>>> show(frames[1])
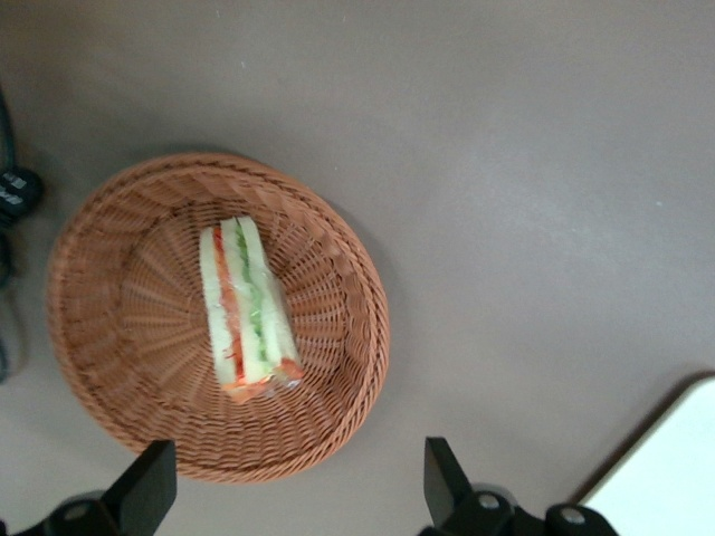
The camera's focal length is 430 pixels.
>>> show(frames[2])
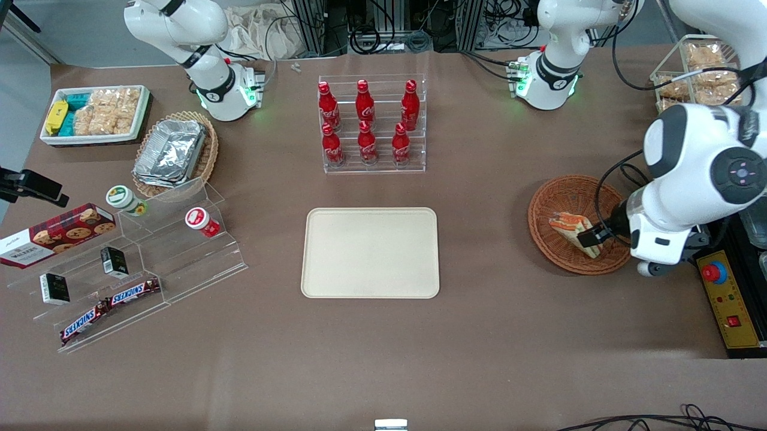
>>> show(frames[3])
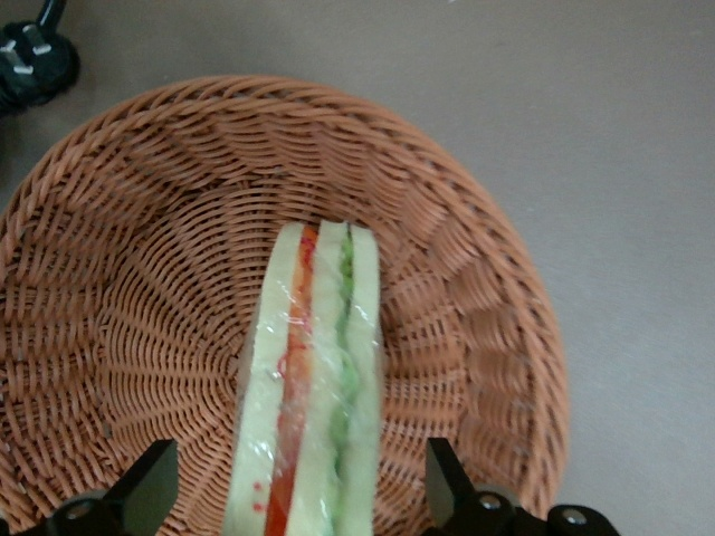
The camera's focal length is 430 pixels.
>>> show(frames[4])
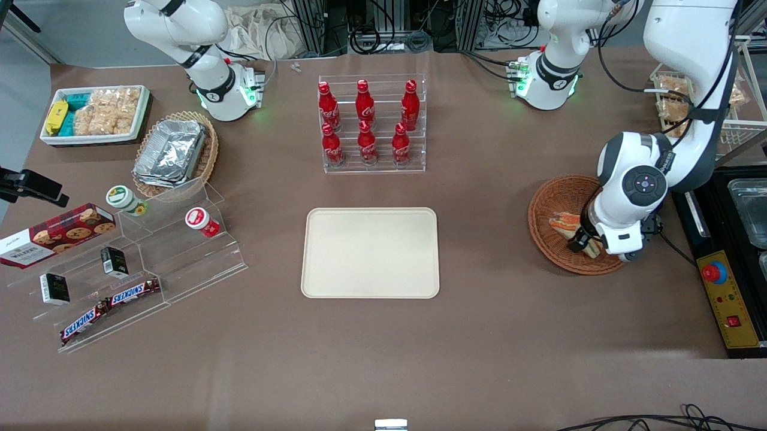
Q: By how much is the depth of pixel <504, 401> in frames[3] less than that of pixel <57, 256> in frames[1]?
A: 152 mm
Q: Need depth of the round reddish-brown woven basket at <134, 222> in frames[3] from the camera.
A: ~234 mm
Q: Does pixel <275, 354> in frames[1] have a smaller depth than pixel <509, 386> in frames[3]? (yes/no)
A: No
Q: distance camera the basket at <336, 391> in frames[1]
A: ~395 mm
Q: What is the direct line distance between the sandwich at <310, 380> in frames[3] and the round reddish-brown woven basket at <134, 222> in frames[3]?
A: ~150 mm
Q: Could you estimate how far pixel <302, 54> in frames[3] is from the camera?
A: ~233 mm
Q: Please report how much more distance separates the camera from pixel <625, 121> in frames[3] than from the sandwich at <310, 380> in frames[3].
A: ~62 mm
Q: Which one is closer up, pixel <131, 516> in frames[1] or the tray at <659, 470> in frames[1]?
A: Pixel <131, 516> in frames[1]
